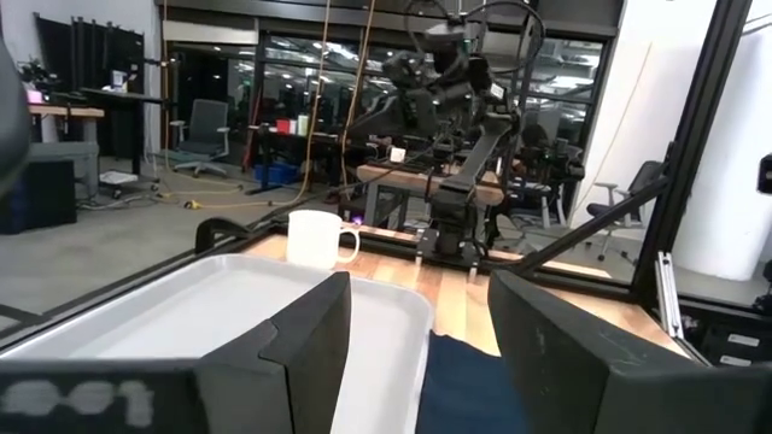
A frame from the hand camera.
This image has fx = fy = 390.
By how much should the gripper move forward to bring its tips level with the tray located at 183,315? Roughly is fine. About 30 centimeters along the axis.
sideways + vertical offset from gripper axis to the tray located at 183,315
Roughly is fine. Move the gripper 26 centimeters to the left and 21 centimeters down.
